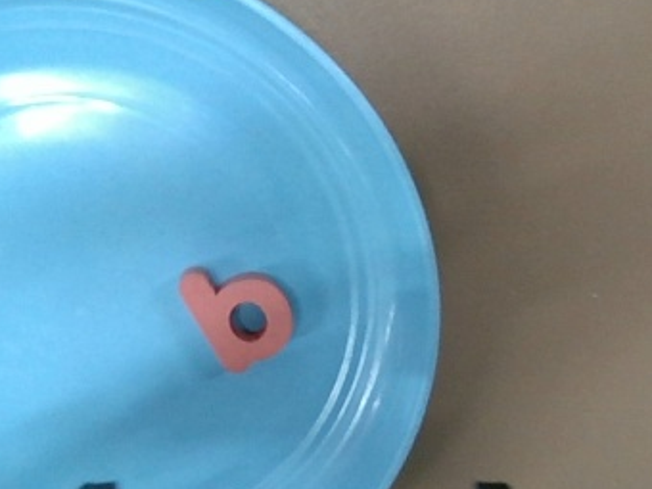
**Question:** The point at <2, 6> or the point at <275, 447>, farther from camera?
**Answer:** the point at <275, 447>

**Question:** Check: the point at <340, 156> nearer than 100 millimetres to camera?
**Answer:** no

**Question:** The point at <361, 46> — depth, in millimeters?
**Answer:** 206 millimetres

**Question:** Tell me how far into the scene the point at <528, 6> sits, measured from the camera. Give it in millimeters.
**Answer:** 208 millimetres

